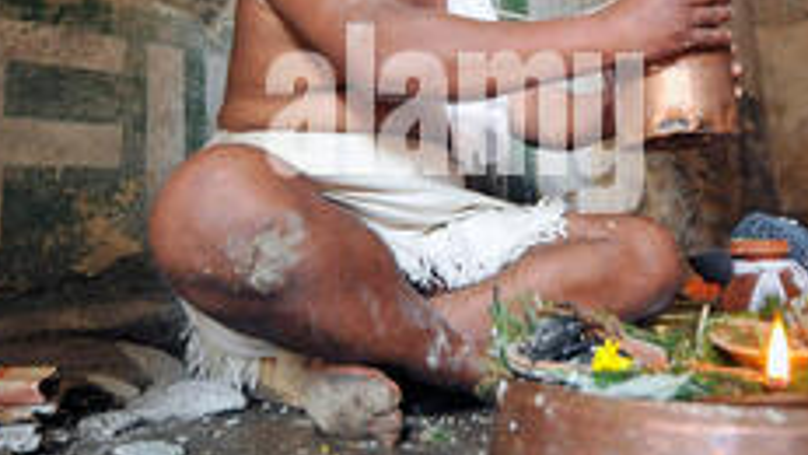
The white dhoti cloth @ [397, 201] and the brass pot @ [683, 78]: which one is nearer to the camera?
The brass pot is nearer.
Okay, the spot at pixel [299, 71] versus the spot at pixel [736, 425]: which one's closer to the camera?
I'd say the spot at pixel [736, 425].
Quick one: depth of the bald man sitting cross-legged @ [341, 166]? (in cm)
Somewhere near 119 centimeters.
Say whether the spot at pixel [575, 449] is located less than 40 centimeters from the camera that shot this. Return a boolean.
False
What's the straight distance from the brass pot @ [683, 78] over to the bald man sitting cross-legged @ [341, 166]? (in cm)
Approximately 46 centimeters.
